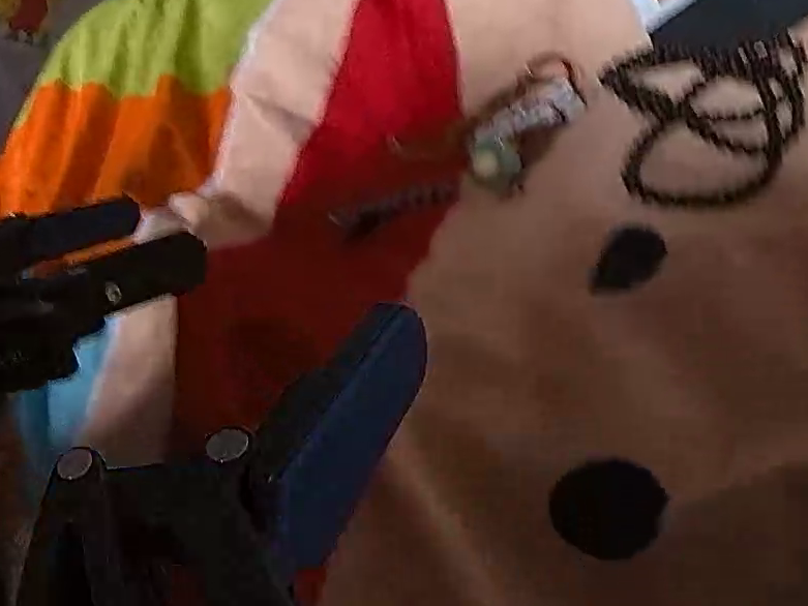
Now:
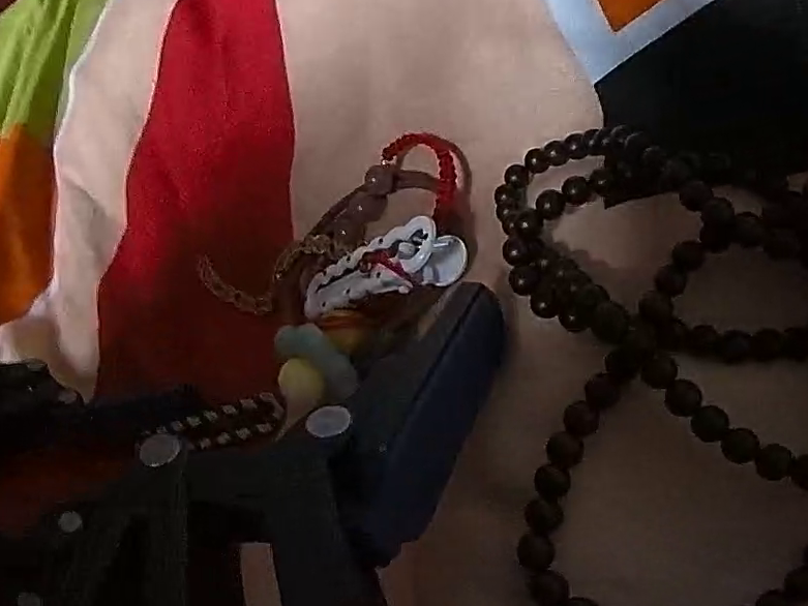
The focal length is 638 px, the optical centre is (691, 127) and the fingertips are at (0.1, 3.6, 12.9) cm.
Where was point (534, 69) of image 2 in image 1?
[615, 25]
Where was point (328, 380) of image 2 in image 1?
[502, 167]
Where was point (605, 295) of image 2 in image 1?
[662, 97]
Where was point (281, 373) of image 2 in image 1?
[475, 164]
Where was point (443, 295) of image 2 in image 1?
[572, 122]
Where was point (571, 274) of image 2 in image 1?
[644, 92]
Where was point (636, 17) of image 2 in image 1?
out of view
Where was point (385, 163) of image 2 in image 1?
[529, 72]
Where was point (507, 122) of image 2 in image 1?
[601, 49]
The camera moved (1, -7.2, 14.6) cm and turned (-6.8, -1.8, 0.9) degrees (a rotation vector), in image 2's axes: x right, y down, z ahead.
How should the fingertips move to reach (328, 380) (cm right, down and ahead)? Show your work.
Same point in image 1: (502, 167)
Lens distortion: too large to triangulate
Depth ~ 11.8 cm
Right of the camera ~ -8.1 cm
Down from the camera ~ 5.7 cm
From the fingertips = (right, down, depth) - fingertips = (-8.1, 5.7, 11.8) - (0.1, 3.6, 12.9) = (-8.2, 2.1, -1.1) cm
Between the fingers? no
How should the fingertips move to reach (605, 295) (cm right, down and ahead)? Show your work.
Same point in image 1: (662, 97)
Lens distortion: small
With the camera's turn undone = (662, 97) rotated by (6.8, 1.8, -0.9) degrees = (681, 21)
Disparity in y = 21 - 295 = -274 px
Pixels from centre = 21 - 127 = -106 px
Depth = (focal length * move down - pixels from centre * move ahead) / disparity = (638 * (-7.2) - (-106) * 14.6) / (-274) = (-4593.6 - (-1547.6)) / (-274) = -3046 / (-274) = 11.1 cm
Right of the camera = (x - centre x) * depth / focal length = (605 - 691) * 11.1 / 638 = -1.5 cm
Down from the camera = (y - centre y) * depth / focal length = (295 - 127) * 11.1 / 638 = 2.9 cm
From the fingertips = (right, down, depth) - fingertips = (-1.5, 2.9, 11.1) - (0.1, 3.6, 12.9) = (-1.6, -0.7, -1.8) cm
Between the fingers? maybe
